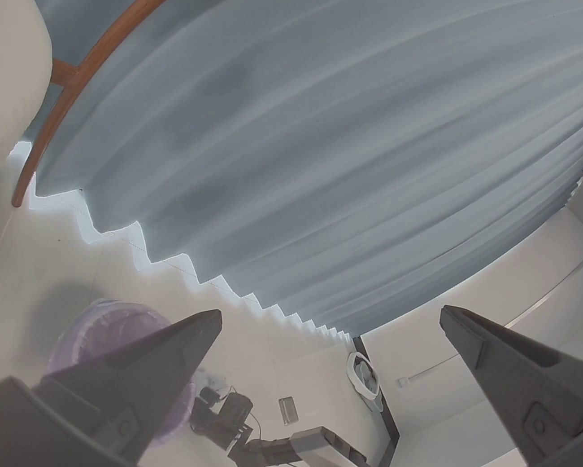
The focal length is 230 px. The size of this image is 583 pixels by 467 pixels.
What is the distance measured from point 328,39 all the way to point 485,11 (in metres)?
0.37

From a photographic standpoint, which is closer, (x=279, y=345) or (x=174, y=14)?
(x=174, y=14)

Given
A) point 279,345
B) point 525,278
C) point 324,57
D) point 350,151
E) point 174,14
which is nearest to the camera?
point 174,14

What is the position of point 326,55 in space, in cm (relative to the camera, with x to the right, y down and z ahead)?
(5.7, -32.7, 35.0)

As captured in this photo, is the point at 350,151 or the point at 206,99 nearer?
the point at 206,99

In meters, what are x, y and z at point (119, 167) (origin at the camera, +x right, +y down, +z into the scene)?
(-0.423, -0.143, 0.486)

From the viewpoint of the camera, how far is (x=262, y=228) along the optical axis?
2.419 feet

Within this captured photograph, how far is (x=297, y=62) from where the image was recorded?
0.36 m

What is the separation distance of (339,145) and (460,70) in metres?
0.38

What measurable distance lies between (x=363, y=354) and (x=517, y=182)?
1918mm

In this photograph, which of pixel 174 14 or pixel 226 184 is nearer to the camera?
pixel 174 14

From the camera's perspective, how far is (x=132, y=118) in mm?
396

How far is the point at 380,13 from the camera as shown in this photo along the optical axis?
29.4cm

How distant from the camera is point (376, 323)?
1.93m

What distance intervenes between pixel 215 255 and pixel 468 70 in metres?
0.97

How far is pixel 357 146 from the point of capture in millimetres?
536

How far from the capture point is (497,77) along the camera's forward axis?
1.277 feet

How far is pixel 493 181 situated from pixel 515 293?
5.100 feet

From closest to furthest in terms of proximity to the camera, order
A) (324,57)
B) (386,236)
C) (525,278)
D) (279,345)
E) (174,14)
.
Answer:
(174,14)
(324,57)
(386,236)
(279,345)
(525,278)

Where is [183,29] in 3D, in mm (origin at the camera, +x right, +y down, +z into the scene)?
(-194, -323, 280)

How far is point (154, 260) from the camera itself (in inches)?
27.69

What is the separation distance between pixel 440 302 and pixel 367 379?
0.94 meters

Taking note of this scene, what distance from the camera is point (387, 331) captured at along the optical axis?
2.03m
